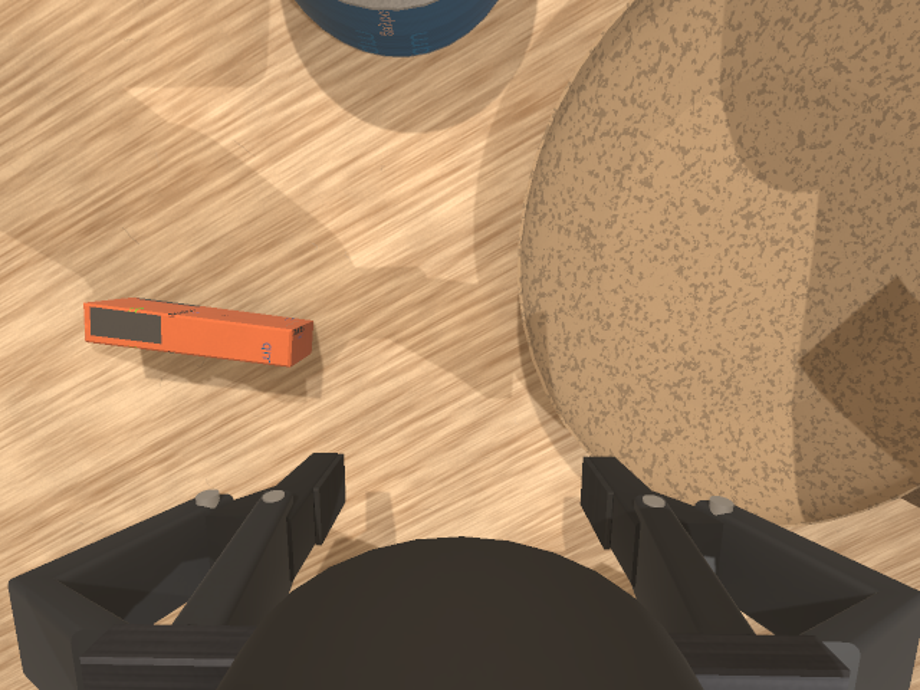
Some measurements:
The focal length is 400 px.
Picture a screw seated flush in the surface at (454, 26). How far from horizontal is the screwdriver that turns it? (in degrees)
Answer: ~0°
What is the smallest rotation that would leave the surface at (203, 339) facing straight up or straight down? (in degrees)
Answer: ~0°
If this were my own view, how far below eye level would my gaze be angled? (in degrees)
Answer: ~78°
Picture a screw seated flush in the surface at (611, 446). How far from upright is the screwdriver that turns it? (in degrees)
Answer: ~39°
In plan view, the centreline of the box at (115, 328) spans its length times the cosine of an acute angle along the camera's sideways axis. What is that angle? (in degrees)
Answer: ~8°
